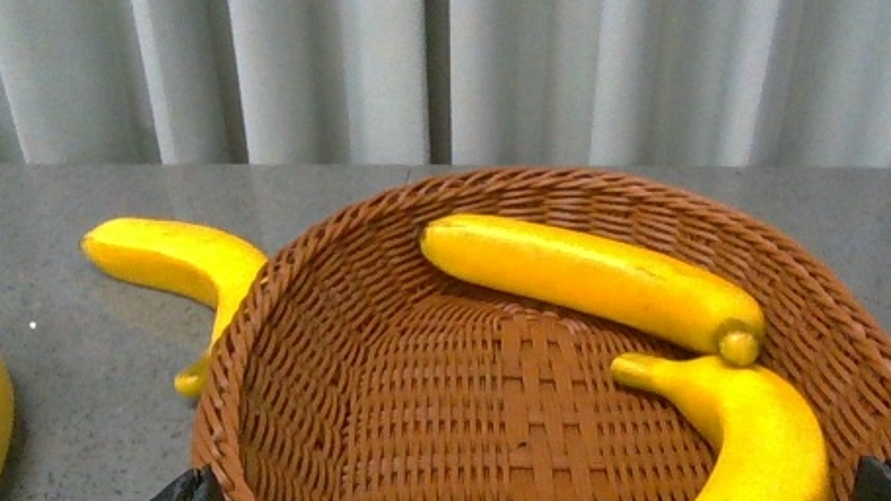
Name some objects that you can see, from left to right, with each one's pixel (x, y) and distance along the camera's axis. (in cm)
yellow banana: [216, 269]; 42.0 cm
yellow banana: [676, 300]; 36.4 cm

